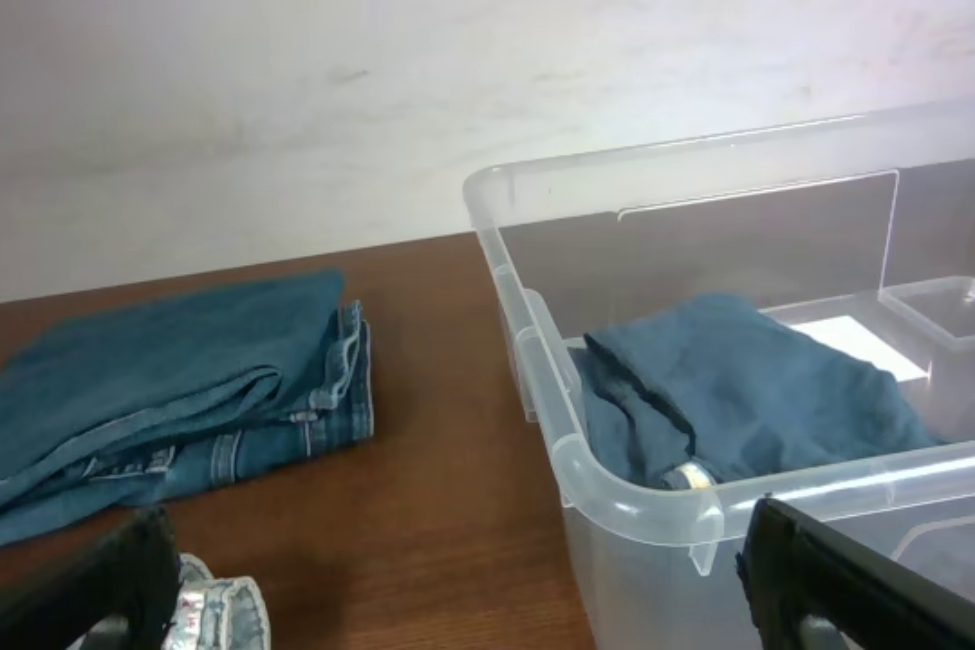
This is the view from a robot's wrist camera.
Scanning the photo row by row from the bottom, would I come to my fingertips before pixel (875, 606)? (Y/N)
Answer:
N.
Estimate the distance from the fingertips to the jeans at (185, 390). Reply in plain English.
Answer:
28.1 centimeters away.
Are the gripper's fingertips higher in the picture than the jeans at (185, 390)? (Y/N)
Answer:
N.
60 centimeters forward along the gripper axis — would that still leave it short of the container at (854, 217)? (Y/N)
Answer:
N.
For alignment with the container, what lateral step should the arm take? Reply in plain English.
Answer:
About 26.9 centimeters right, I think.
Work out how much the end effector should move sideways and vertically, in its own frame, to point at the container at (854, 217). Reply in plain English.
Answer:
You'd move 26.9 centimeters right and 3.7 centimeters down.
